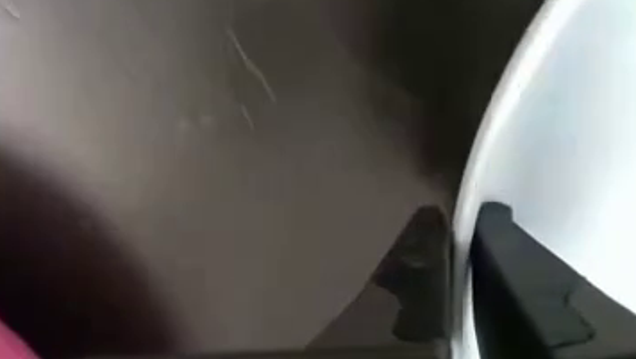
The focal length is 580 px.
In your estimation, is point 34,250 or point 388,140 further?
point 34,250

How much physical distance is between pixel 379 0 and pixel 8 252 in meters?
0.12

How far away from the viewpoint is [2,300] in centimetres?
17.0

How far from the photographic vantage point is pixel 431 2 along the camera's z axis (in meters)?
0.10

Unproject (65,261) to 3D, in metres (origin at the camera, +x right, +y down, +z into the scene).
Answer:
(-0.063, 0.020, 0.158)

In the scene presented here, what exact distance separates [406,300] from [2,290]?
0.444 ft

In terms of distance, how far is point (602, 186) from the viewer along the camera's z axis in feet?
0.35

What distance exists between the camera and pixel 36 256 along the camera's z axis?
0.16 m

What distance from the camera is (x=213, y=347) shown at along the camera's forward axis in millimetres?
161

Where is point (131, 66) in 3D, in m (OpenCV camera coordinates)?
(-0.038, -0.024, 0.127)

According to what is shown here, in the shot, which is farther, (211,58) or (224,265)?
(224,265)

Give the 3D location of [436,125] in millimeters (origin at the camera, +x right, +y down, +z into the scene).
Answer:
(24, -11, 116)

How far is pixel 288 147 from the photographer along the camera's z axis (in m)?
0.13

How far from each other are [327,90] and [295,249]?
4.1 cm

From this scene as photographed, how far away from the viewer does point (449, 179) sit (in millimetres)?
121

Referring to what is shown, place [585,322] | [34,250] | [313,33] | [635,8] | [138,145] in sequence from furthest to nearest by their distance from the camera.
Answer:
[34,250]
[138,145]
[313,33]
[635,8]
[585,322]

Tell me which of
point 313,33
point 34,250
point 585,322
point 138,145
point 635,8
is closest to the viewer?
point 585,322

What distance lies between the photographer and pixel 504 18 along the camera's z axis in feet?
0.34

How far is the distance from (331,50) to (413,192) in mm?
35

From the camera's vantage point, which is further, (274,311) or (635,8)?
(274,311)

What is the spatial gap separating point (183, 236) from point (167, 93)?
0.119 feet

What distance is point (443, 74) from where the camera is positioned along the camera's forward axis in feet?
0.36
